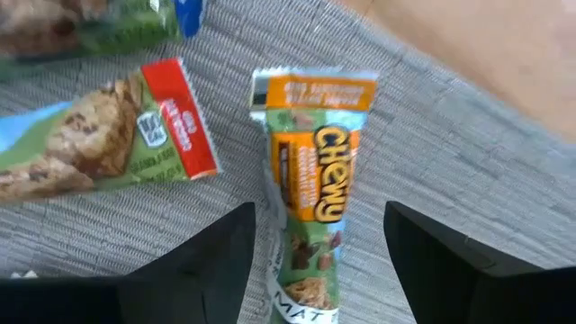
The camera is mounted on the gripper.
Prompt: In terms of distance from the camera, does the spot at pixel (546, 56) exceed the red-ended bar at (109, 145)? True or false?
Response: true

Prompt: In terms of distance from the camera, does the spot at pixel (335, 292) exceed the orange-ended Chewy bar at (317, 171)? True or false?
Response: true

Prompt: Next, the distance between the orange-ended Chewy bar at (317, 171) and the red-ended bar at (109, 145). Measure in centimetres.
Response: 6.8

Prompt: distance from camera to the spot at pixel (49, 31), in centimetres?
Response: 8.4

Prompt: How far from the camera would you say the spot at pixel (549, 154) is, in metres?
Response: 0.126

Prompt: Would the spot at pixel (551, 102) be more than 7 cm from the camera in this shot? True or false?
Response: true

